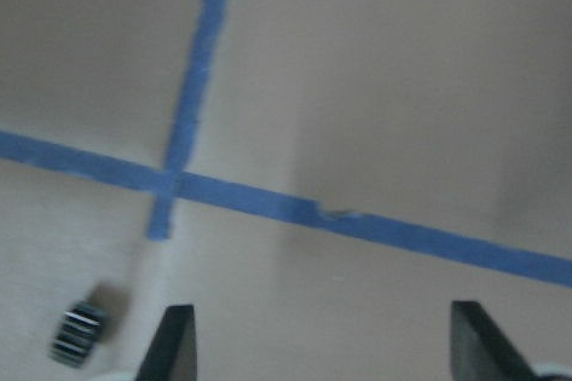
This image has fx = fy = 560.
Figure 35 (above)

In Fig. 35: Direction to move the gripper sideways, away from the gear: right.
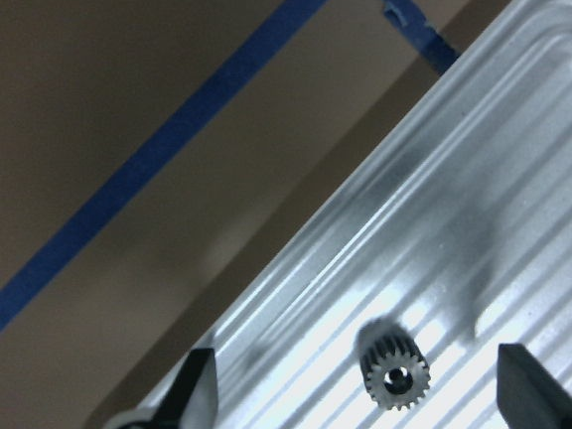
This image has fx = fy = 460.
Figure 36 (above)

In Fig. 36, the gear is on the right.
